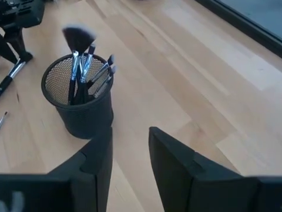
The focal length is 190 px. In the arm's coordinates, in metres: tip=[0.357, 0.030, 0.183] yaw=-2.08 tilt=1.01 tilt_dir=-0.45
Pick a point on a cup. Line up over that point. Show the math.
Cup: at (80, 106)
Spot straight below the gripper: (136, 202)
Gap right in the picture ≈ -0.058 m
Gap up in the picture ≈ 0.082 m
Picture right, in the arm's axes = (cos(yaw), sin(yaw)) = (cos(-2.08), sin(-2.08)) = (-0.487, -0.873)
Picture up, in the arm's axes = (-sin(yaw), cos(yaw)) = (0.873, -0.487)
Move = gap right × picture right + gap up × picture up = -0.058 × (-0.487, -0.873) + 0.082 × (0.873, -0.487) = (0.100, 0.011) m
Target = tip + move = (0.357, 0.030) + (0.100, 0.011) = (0.457, 0.041) m
Length of the move = √(0.100² + 0.011²) = 0.101 m
Lined up before moving (within 0.02 m)? 0.101 ≥ 0.02, so no
